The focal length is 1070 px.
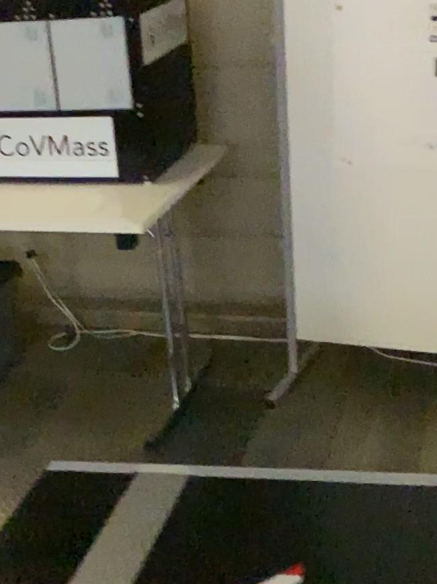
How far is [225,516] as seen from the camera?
257 centimetres

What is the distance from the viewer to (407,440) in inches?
116

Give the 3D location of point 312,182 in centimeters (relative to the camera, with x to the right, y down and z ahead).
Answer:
(27, -32, 314)

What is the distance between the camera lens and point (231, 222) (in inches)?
155

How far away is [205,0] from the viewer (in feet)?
11.9

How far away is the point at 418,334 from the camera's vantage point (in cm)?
318

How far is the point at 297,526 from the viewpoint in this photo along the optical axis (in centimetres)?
249

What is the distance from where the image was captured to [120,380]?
11.4 ft

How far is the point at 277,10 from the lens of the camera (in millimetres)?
3184

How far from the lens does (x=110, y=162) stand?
9.85 feet

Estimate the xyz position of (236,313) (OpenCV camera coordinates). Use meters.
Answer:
(0.06, 0.08, 3.81)

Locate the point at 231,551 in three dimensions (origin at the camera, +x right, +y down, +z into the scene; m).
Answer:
(0.03, 0.58, 2.40)
